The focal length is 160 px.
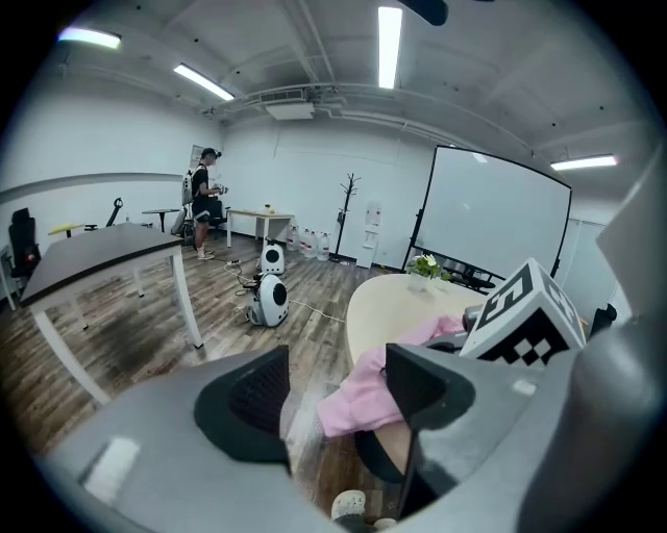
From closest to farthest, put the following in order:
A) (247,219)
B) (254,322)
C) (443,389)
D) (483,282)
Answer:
(443,389) → (254,322) → (483,282) → (247,219)

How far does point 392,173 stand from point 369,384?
11.016ft

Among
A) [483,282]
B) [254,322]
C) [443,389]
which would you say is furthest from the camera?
[483,282]

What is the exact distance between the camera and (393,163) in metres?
2.608

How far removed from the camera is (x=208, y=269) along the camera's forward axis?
1.835 metres

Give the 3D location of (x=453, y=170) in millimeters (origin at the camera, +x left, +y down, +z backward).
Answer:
(-913, -772, -931)

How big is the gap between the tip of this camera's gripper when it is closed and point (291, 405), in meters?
0.930

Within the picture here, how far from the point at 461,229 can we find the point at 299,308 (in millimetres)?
1590

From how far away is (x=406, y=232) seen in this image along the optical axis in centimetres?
289.1

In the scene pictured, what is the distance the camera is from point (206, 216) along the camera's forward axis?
6.383ft

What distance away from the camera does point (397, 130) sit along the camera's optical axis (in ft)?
7.872

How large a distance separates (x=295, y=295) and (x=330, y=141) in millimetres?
3096

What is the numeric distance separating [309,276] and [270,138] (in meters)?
3.386

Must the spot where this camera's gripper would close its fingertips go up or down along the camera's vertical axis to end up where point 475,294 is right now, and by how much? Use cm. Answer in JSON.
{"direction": "down", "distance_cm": 8.2}

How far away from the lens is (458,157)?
88.2 cm

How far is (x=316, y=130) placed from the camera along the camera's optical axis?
105.47 inches

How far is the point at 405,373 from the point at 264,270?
2202 mm

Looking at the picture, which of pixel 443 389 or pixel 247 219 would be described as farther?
pixel 247 219

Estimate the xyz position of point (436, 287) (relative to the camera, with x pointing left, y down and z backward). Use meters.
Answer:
(-0.466, 0.086, -0.659)

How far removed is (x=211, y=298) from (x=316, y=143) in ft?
11.052

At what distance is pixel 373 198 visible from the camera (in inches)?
111.92

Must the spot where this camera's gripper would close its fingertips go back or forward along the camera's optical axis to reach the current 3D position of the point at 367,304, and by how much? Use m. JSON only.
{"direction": "forward", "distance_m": 0.317}

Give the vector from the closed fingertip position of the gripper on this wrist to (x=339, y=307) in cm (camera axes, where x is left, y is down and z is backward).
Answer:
(-2.8, 36.3, -157.2)

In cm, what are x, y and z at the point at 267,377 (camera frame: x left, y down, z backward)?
(3.3, 5.2, -6.4)

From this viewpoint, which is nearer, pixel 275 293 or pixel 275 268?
pixel 275 293

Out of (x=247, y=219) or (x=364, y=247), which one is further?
(x=247, y=219)

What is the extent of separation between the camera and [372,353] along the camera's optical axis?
7.92 inches
